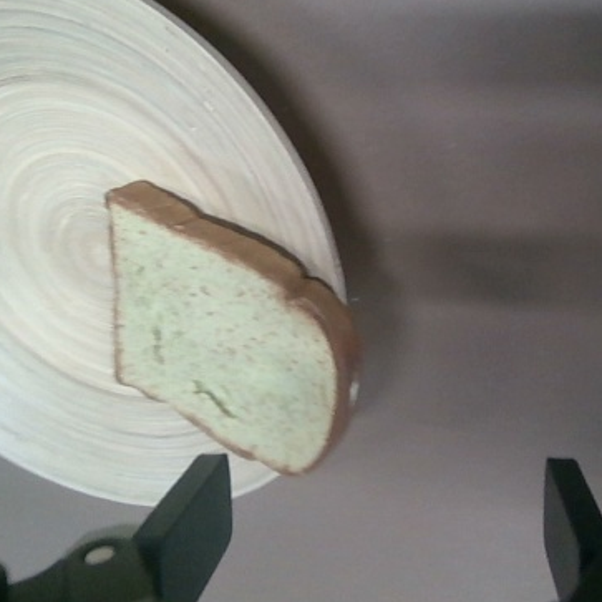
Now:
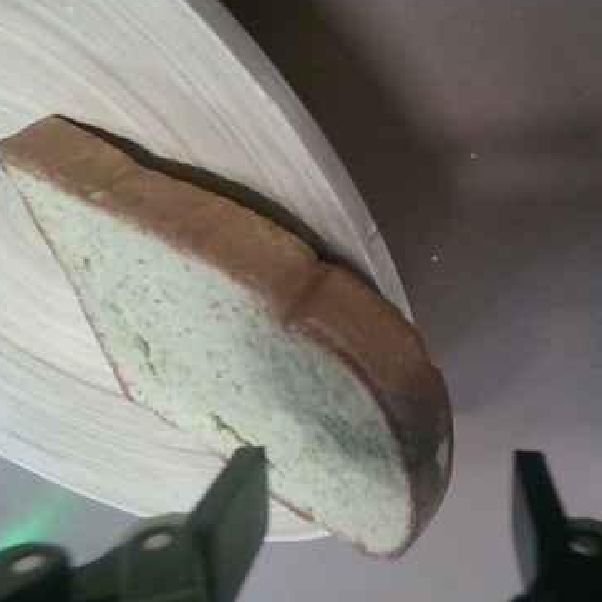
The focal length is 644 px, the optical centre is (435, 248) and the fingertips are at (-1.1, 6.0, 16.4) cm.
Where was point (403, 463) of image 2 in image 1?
[335, 385]
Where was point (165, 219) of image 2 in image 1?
[222, 243]
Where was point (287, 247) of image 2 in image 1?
[290, 266]
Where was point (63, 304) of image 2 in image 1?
[78, 310]
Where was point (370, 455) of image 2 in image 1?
[314, 386]
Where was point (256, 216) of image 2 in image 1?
[271, 249]
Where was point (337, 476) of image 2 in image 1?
[285, 410]
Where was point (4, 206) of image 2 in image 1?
[67, 233]
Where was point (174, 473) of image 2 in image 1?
[123, 454]
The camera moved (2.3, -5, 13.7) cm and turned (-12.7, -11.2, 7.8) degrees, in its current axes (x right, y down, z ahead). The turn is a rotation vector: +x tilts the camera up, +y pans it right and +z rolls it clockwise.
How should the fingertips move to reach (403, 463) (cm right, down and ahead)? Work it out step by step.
Match in image 1: (335, 385)
Lens distortion: small
Corrected for the turn = (335, 385) rotated by (12.7, 11.2, -7.8) degrees = (472, 243)
Parallax in y = 243 − 463 = -220 px
Pixels from centre = 243 − 248 = -5 px
Depth = (focal length × move down − pixels from centre × move ahead) ÷ parallax = (644 × (-5) − (-5) × 13.7) ÷ (-220) = (-3220 − (-68.5)) ÷ (-220) = -3151.5 ÷ (-220) = 14.3 cm
Right of the camera = (x − centre x) × depth ÷ focal length = (403 − 435) × 14.3 ÷ 644 = -0.7 cm
Down from the camera = (y − centre y) × depth ÷ focal length = (463 − 248) × 14.3 ÷ 644 = 4.8 cm
Offset = (right, down, depth) − fingertips = (-0.7, 4.8, 14.3) − (-1.1, 6.0, 16.4) = (0.4, -1.2, -2.1) cm
Is that point where the fingertips would close? maybe
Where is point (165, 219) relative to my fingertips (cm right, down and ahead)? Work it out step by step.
Match in image 1: (222, 243)
Lens distortion: small
Corrected for the turn = (222, 243) rotated by (12.7, 11.2, -7.8) degrees = (343, 121)
Parallax in x = 343 − 165 = 178 px
Pixels from centre = 343 − 435 = -92 px
Depth = (focal length × move right − pixels from centre × move ahead) ÷ parallax = (644 × 2.3 − (-92) × 13.7) ÷ 178 = (1481.2 − (-1260.4)) ÷ 178 = 2741.6 ÷ 178 = 15.4 cm
Right of the camera = (x − centre x) × depth ÷ focal length = (165 − 435) × 15.4 ÷ 644 = -6.5 cm
Down from the camera = (y − centre y) × depth ÷ focal length = (219 − 248) × 15.4 ÷ 644 = -0.7 cm
Offset = (right, down, depth) − fingertips = (-6.5, -0.7, 15.4) − (-1.1, 6.0, 16.4) = (-5.4, -6.7, -1.0) cm
Is that point where the fingertips would close? no
